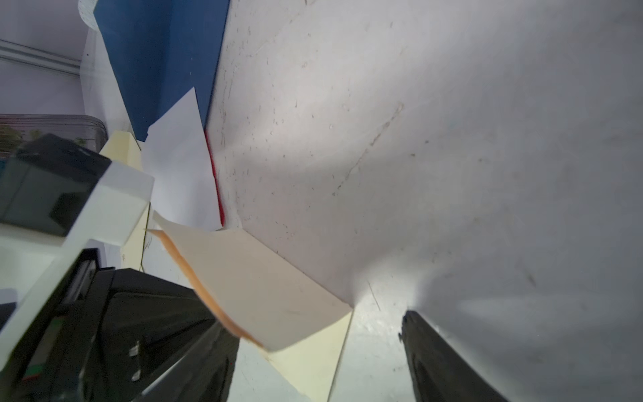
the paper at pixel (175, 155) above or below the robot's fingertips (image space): above
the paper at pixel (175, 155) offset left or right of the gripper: left 16.1 centimetres
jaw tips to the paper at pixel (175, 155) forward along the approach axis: 18.1 centimetres
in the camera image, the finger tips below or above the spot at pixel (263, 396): above
